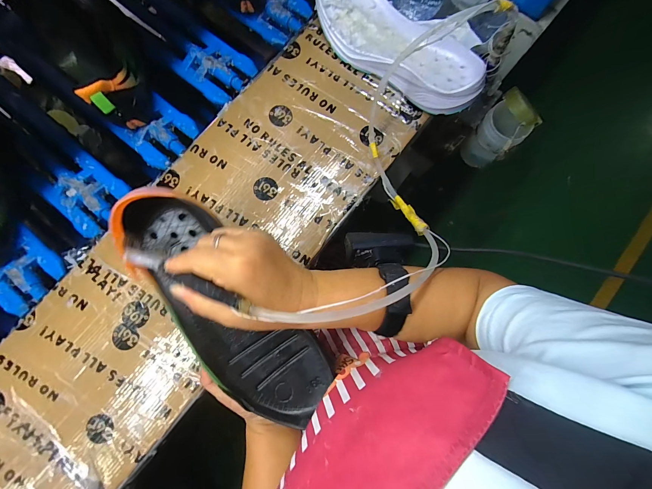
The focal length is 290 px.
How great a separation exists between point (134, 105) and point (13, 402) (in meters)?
0.41

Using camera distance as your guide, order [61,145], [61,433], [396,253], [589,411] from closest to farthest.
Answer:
[589,411], [396,253], [61,433], [61,145]

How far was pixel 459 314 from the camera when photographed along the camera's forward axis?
0.881 ft

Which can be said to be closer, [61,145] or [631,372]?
[631,372]

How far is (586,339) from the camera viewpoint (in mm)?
185

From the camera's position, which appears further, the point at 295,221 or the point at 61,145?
the point at 61,145

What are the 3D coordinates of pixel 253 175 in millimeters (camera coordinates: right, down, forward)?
(-100, -95, 404)

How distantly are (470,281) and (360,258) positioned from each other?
10.9 centimetres

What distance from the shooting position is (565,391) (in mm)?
161

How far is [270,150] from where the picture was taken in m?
0.41

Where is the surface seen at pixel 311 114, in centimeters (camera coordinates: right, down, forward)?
(-2.1, -18.7, 42.2)

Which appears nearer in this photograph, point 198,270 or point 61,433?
point 198,270

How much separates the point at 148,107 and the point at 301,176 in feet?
0.89

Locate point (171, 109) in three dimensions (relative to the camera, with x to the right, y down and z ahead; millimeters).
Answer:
(-249, -218, 470)

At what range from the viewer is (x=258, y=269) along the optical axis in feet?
0.69

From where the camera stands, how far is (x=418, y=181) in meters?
1.19

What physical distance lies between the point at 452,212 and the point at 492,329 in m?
1.05

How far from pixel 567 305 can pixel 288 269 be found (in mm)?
218

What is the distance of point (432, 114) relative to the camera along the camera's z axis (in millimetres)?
415

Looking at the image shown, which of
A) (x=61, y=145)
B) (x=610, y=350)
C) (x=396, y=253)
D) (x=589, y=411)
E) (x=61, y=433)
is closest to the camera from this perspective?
(x=589, y=411)

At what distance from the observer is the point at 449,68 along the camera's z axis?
40.2cm

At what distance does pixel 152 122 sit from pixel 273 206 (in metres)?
0.25

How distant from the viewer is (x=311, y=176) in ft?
1.34
